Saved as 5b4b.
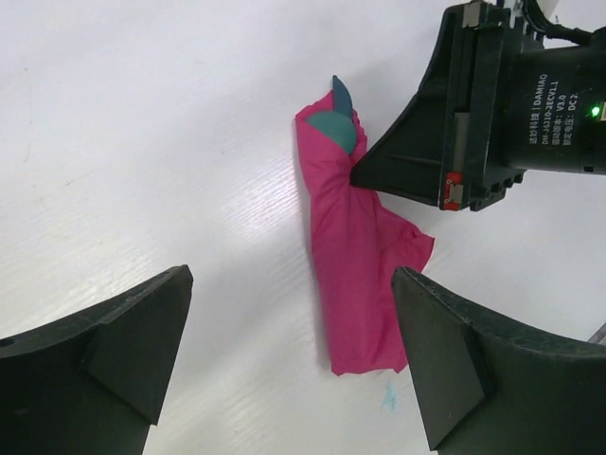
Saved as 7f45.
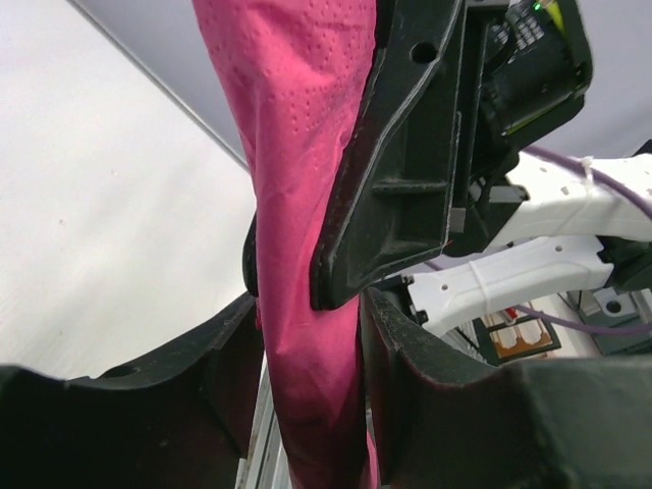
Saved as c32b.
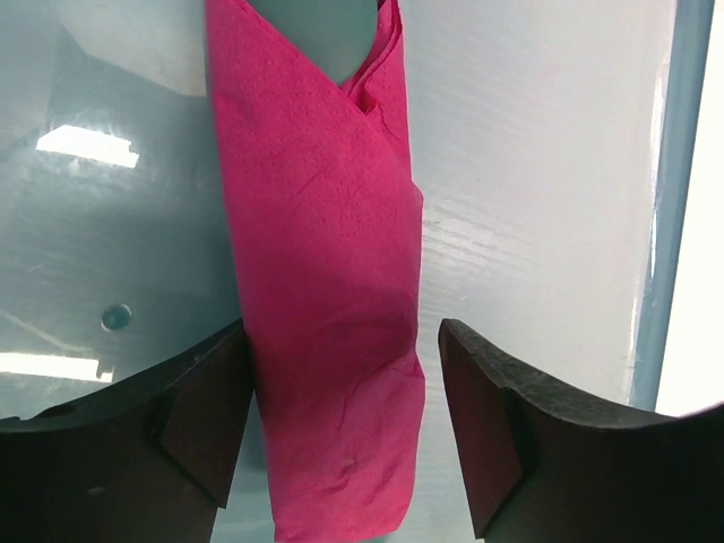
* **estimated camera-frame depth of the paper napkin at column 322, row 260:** 12 centimetres.
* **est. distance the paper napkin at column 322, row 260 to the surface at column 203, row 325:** 5 centimetres.
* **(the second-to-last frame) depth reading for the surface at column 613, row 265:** 38 centimetres.
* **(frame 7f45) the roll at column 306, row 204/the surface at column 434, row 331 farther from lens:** The surface at column 434, row 331.
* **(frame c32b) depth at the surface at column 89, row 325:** 13 centimetres.
